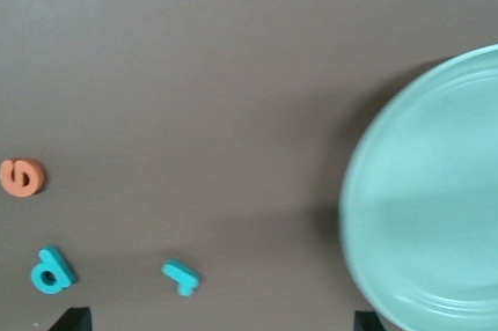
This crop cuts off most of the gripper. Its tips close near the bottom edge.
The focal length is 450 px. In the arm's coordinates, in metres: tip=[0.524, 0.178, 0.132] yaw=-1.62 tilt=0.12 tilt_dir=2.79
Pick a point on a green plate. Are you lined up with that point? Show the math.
Green plate: at (483, 191)
Spot straight below the gripper: (245, 200)
Error right in the image ≈ 0.154 m
Error up in the image ≈ 0.007 m
Image right, in the arm's axes = (cos(yaw), sin(yaw)) = (cos(-1.62), sin(-1.62)) = (-0.049, -0.999)
Image up, in the arm's axes = (-sin(yaw), cos(yaw)) = (0.999, -0.049)
Move = error right · image right + error up · image up = 0.154 · (-0.049, -0.999) + 0.007 · (0.999, -0.049) = (-0.001, -0.154) m
Target = tip + move = (0.524, 0.178) + (-0.001, -0.154) = (0.523, 0.024) m
Length of the move = √((-0.001)² + (-0.154)²) = 0.154 m
Lined up (within 0.02 m)? 0.154 ≥ 0.02, so no
